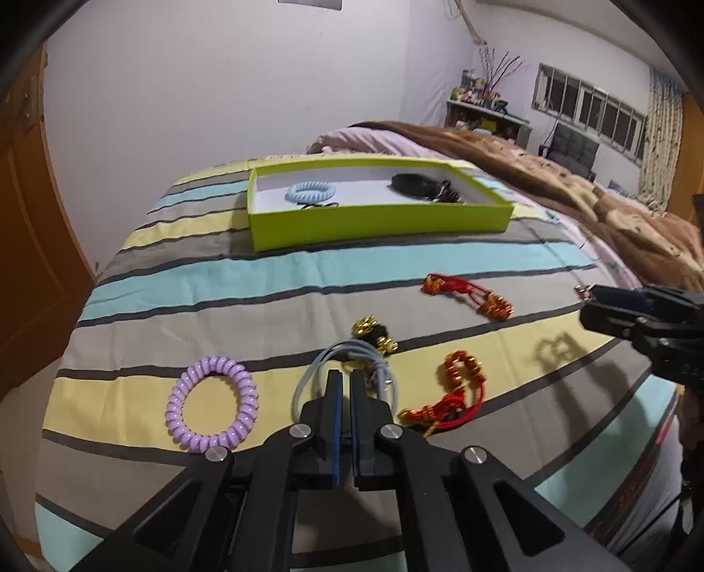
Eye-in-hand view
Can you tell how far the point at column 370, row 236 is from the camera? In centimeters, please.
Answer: Estimated at 23.3 centimeters.
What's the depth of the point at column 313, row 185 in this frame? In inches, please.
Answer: Roughly 12.0 inches.
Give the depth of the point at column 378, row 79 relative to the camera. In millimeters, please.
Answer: 1272 millimeters.
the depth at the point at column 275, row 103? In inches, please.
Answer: About 39.9 inches.
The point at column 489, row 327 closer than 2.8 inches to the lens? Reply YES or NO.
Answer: NO
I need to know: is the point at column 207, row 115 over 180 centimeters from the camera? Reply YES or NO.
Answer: NO
